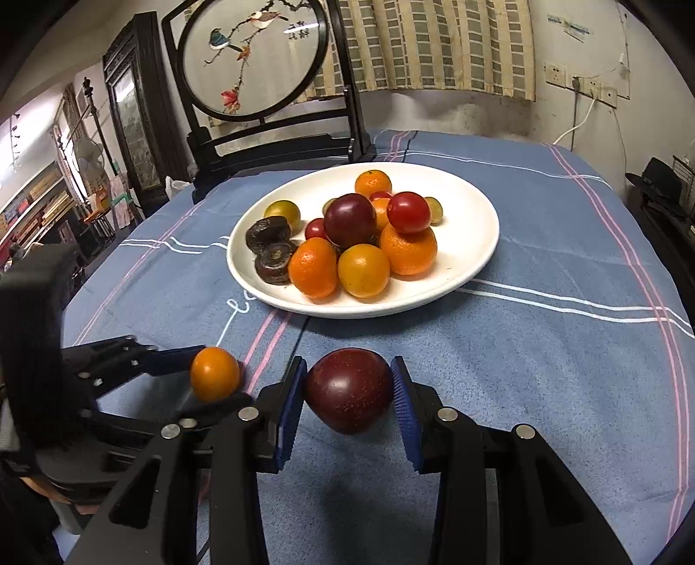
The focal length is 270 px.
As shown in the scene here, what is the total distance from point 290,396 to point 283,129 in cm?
127.9

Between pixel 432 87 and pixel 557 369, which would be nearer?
pixel 557 369

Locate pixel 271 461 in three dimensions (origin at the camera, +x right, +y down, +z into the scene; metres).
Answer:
(-0.021, 0.045, 0.061)

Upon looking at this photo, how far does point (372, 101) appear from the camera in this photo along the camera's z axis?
0.849 metres

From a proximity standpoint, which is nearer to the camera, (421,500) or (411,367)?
(421,500)

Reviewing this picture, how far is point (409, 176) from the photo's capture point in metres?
0.300

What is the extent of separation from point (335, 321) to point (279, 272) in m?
0.062

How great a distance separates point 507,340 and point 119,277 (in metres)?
0.504

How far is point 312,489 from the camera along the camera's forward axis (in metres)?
0.115

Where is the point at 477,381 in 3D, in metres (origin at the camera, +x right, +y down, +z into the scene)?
(0.077, 0.051, 0.142)

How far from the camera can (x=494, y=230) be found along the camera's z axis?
7.36 inches

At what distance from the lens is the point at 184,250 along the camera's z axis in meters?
0.316

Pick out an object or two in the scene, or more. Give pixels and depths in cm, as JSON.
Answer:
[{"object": "top red tomato", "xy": [408, 213], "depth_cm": 16.6}, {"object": "dark red plum", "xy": [350, 391], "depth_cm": 10.2}]

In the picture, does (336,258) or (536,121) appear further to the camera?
(536,121)

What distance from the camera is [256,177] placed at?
17.92 inches

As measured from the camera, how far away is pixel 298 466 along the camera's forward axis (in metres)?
0.125

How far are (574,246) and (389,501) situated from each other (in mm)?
282

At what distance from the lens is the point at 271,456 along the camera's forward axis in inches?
2.42
